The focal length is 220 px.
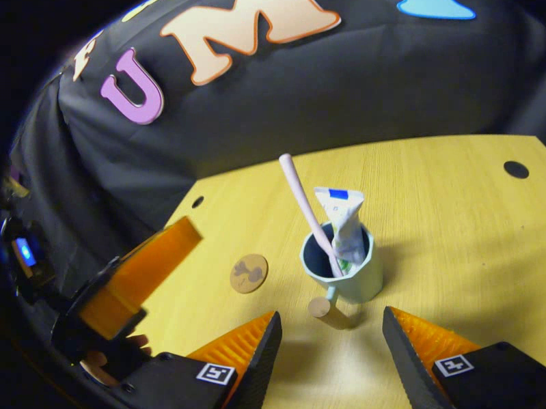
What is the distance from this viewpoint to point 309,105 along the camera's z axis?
0.453 m

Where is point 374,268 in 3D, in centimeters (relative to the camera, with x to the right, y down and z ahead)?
(10.3, 7.5, 19.8)

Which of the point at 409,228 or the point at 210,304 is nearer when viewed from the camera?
the point at 409,228

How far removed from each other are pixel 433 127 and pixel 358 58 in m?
0.247

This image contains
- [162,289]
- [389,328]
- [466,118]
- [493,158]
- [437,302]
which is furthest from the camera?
[162,289]

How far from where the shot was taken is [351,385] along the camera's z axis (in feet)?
0.516

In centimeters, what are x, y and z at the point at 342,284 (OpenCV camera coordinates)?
(6.4, 8.8, 19.0)

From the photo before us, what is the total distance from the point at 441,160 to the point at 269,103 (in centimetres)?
41.0

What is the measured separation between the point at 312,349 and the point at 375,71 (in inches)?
21.83

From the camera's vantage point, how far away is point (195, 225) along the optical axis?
60.2cm

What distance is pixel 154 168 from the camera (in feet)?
2.495

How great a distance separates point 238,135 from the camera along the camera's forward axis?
1.896ft

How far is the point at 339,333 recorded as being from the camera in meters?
0.219

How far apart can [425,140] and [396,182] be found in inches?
7.07

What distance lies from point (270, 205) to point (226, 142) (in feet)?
0.891

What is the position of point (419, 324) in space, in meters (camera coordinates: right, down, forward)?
(0.080, 0.080, 0.087)

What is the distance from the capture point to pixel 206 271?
1.425 feet

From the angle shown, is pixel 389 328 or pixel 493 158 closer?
pixel 389 328

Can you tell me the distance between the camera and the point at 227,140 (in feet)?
1.969

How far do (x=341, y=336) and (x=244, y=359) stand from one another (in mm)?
193

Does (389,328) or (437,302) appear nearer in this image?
(389,328)

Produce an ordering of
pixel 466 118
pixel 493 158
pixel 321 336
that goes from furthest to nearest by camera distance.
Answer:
pixel 466 118 > pixel 493 158 > pixel 321 336

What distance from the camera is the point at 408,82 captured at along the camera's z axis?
1.044 ft
